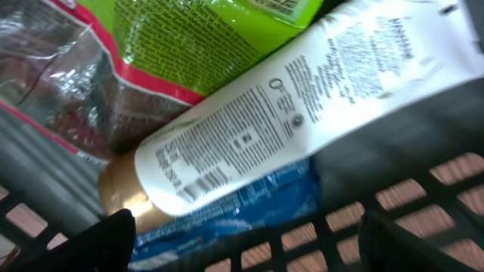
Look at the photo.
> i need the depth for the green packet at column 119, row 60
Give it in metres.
0.102
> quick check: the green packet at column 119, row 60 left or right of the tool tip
left
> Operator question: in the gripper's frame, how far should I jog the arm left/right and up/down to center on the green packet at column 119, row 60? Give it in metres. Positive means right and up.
[-0.051, 0.056]
